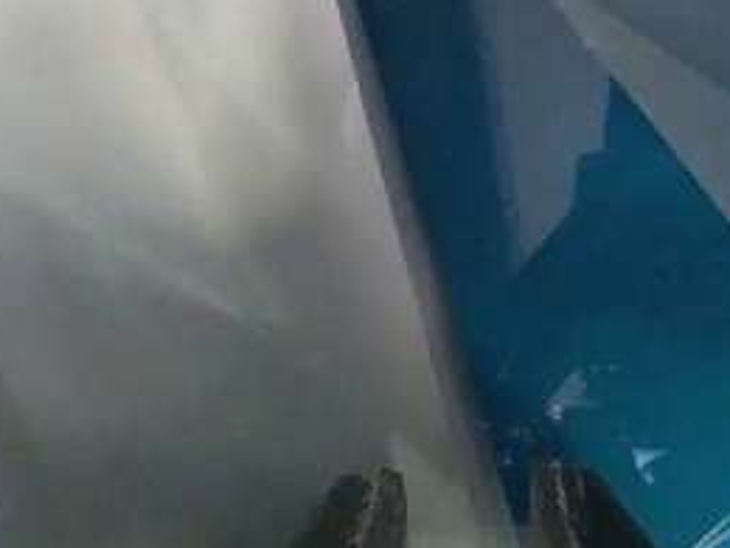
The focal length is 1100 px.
Query: In this image, is the spot at pixel (116, 105) over 20 centimetres away from the camera? Return a boolean.
Result: False
Query: Could you estimate how far the spot at pixel (15, 9) is from the camera (centimetres)?
Result: 8.2 centimetres
Query: Say the depth of the spot at pixel (599, 344). [centimetres]
Result: 9.1 centimetres
Query: From where this photo was taken, how far away is the spot at pixel (532, 46) (centimetres)?
Result: 8.2 centimetres
